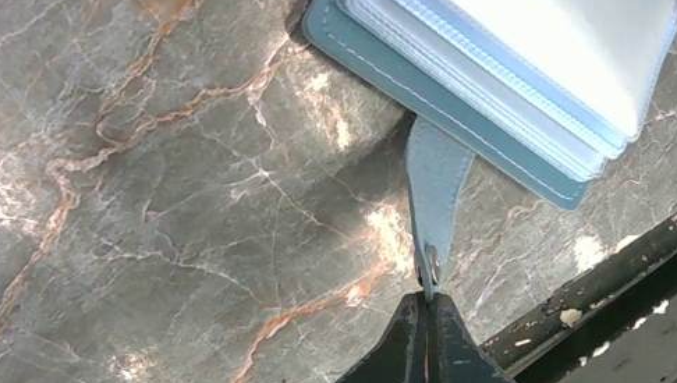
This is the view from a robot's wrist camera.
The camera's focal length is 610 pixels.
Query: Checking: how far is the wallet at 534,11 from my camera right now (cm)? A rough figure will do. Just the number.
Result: 16
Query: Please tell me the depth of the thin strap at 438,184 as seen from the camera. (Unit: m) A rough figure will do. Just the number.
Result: 0.17
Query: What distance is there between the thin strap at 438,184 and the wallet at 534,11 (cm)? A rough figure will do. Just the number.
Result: 5
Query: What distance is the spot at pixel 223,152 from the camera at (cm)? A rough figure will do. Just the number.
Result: 16
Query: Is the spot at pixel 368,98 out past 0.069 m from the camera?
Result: Yep
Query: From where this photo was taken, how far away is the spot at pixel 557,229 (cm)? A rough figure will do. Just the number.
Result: 20
